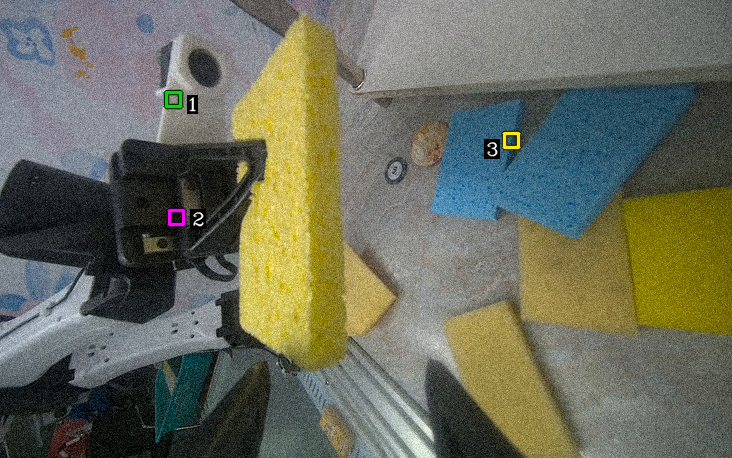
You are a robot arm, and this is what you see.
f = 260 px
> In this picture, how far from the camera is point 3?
Close to 26.5cm.
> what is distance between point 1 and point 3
30.2cm or so.
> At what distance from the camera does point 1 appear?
Close to 17.4cm.
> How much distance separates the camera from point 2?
16.2cm.
